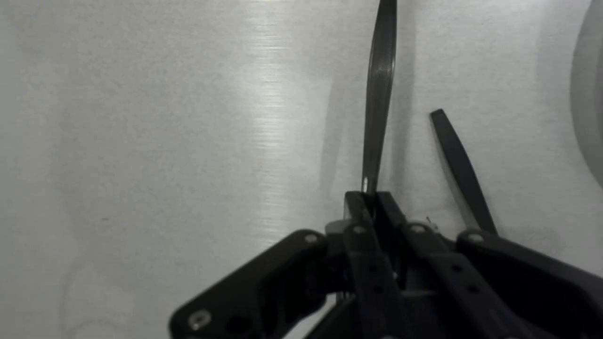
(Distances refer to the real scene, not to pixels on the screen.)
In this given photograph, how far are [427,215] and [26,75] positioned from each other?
30.8cm

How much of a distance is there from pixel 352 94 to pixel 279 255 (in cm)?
14.0

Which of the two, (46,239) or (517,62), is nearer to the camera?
(517,62)

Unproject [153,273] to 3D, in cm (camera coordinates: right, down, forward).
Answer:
(-11.9, 8.2, 27.5)

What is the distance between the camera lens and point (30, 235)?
11.38 inches

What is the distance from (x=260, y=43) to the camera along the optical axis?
224mm

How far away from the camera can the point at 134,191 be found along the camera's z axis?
0.263 metres

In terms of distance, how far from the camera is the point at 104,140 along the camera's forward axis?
25.8cm

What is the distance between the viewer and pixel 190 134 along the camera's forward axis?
0.246 m

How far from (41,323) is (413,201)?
336 millimetres

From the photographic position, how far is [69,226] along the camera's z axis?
28.0cm

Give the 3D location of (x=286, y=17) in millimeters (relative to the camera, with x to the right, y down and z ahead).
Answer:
(-11, -97, 218)

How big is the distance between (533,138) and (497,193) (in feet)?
0.127

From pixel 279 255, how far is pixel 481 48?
6.93 inches

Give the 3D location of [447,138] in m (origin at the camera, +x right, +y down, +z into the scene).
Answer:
(0.089, -0.020, 0.214)

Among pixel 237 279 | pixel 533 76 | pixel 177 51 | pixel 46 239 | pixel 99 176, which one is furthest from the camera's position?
pixel 46 239

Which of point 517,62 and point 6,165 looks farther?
point 6,165

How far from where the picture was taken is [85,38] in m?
0.244

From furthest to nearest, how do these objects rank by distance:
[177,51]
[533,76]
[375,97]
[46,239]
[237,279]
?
[46,239], [177,51], [533,76], [375,97], [237,279]

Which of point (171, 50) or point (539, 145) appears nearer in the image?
point (539, 145)

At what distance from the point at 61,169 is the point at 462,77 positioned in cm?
29.6

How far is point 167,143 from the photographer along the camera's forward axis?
0.820 feet

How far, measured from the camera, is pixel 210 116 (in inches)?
9.45
